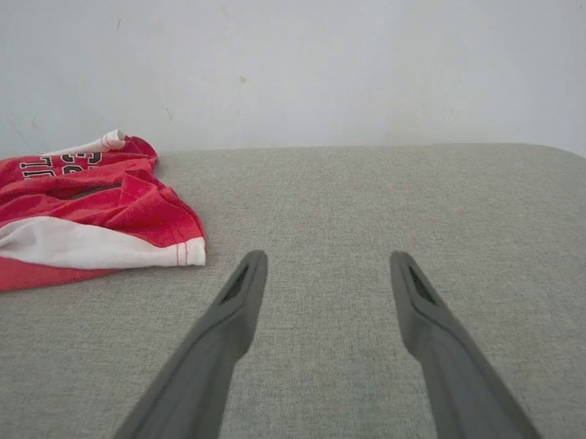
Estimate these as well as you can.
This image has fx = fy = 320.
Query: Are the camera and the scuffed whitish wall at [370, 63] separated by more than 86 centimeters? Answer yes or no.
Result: no
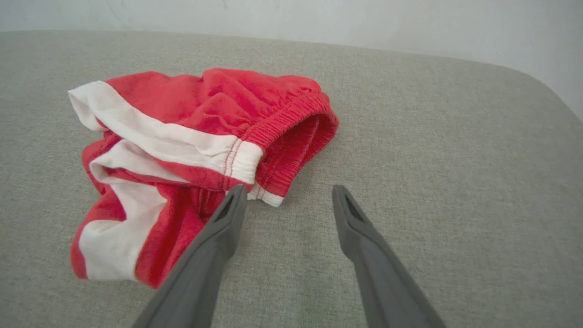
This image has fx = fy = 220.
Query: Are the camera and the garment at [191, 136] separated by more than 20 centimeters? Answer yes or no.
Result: no
